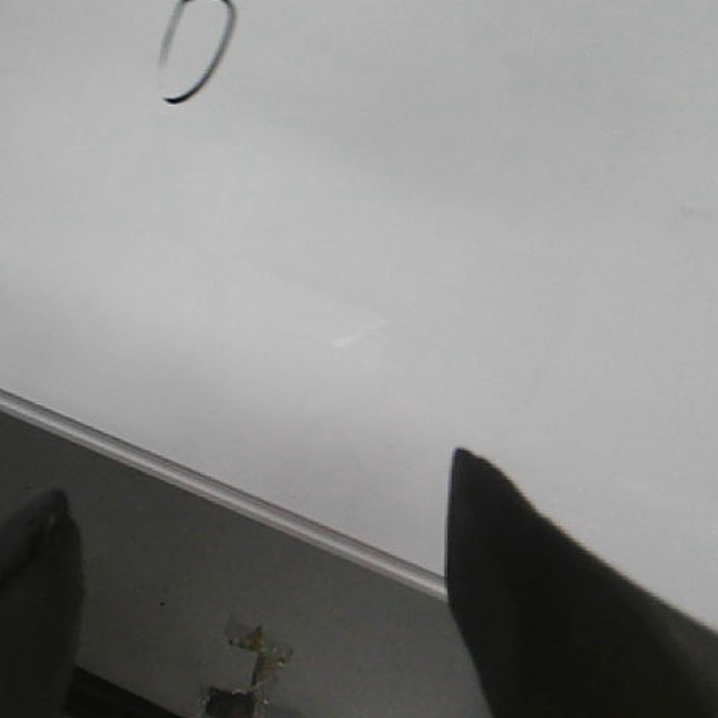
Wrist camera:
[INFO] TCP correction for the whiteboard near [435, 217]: 74 millimetres to the right and 3 millimetres up
